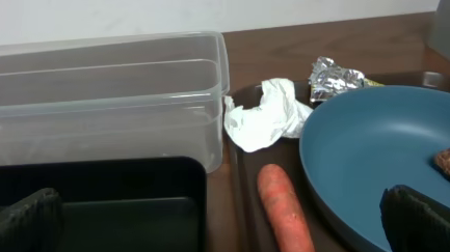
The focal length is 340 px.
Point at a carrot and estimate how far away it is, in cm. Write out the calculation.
Position in the image: (282, 207)
Opposite edges: (271, 225), (303, 214)
Apparent size = sqrt((303 - 271)^2 + (225 - 214)^2) = 34 px
Real size ≈ 2.5 cm
Depth = focal length * real size / apparent size = 340 * 2.5 / 34 = 25.0 cm
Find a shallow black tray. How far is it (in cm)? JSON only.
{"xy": [132, 199], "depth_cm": 29.5}
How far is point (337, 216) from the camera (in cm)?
22.0
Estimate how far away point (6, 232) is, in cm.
7.1
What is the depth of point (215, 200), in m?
0.291
